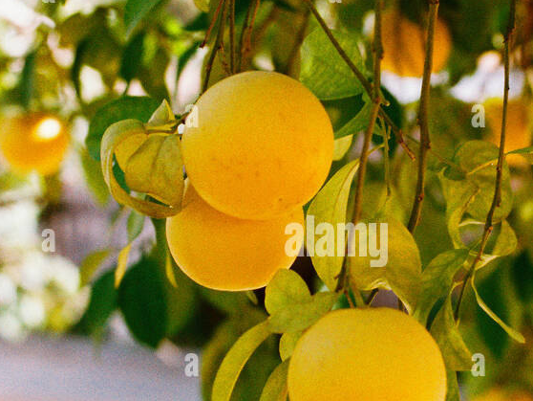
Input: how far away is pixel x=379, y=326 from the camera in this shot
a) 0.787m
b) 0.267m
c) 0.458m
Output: a
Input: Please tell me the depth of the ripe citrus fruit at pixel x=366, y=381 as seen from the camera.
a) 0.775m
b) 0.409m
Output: a
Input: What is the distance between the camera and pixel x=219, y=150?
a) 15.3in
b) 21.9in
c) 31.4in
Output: c
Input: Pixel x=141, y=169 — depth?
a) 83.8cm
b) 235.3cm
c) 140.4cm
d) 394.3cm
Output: a
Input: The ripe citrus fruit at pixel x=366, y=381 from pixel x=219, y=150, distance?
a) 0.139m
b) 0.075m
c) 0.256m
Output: a
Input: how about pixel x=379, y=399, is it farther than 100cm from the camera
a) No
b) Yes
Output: a
